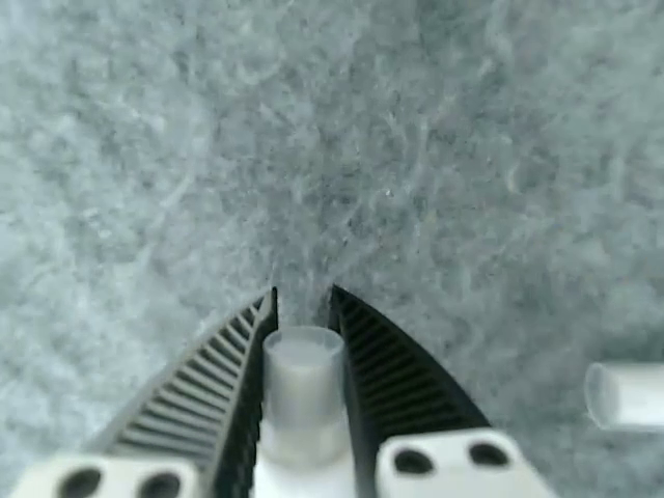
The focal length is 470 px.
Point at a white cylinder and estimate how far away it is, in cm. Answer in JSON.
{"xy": [623, 396], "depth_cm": 12.0}
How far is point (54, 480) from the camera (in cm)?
6.9
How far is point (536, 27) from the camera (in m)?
0.114
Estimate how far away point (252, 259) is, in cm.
12.7
